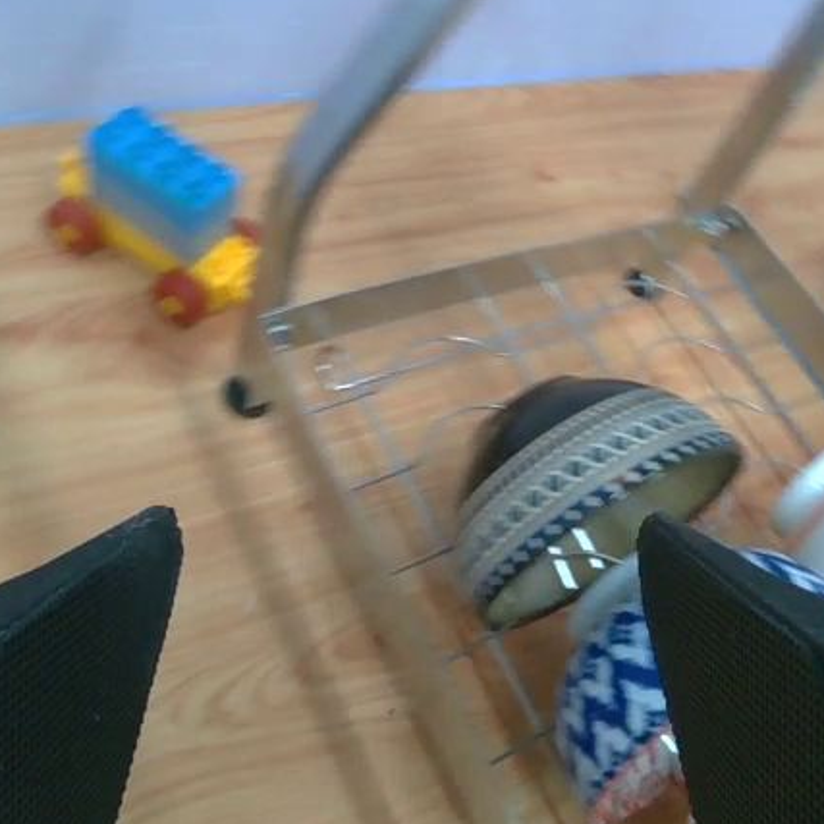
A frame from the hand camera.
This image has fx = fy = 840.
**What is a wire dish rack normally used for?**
Holding and drying dishes

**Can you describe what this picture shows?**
A gripper is held over a metal wire rack holding patterned bowls, with a toy block car nearby on a wood-look surface.

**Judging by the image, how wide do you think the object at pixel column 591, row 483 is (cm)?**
9.4 cm.

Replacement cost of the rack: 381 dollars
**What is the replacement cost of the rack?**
381 dollars

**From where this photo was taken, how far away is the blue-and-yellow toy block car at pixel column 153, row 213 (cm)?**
37.7 cm.

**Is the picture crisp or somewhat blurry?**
Somewhat blurry

